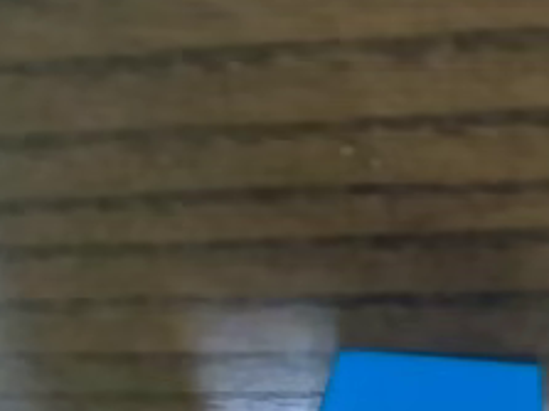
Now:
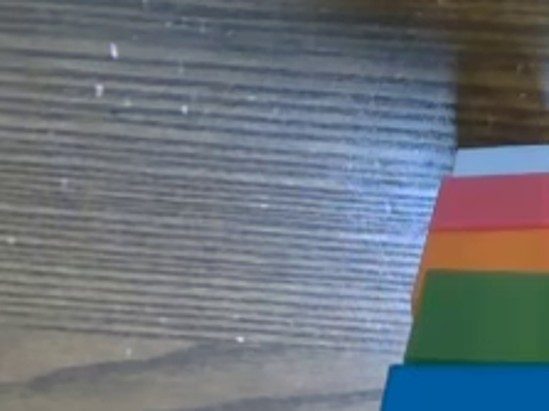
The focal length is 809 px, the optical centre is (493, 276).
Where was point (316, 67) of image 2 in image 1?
out of view
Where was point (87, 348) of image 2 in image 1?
out of view
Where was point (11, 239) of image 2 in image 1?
out of view
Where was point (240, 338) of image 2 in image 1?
out of view
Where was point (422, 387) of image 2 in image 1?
moved
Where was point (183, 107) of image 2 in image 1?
out of view
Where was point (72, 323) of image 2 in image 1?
out of view
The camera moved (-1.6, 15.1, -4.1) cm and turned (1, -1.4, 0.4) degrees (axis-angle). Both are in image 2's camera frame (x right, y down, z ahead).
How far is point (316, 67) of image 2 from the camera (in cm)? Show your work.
Match in image 1: out of view, so can't triangulate
Depth by eye ≈ 19.0 cm
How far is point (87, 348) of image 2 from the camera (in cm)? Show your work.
Match in image 1: out of view, so can't triangulate
Depth by eye ≈ 22.5 cm
